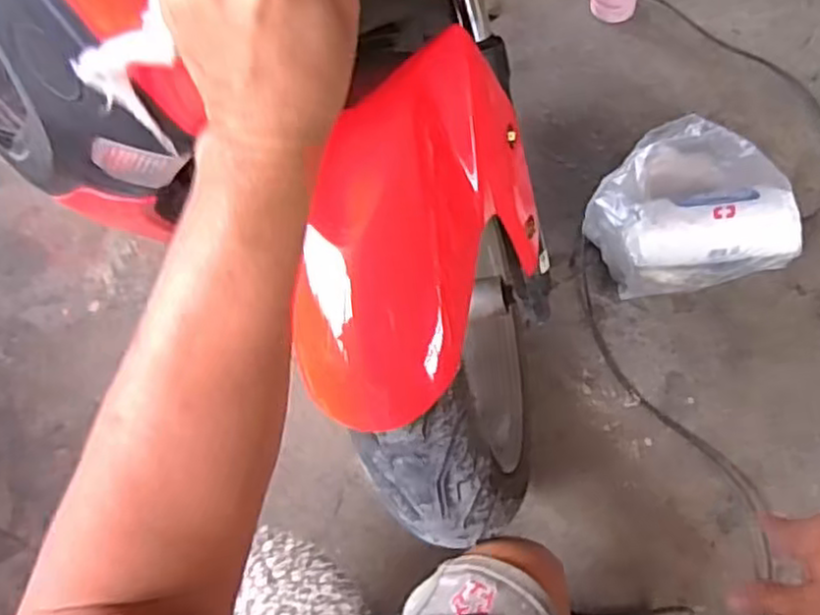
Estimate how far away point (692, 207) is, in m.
0.945
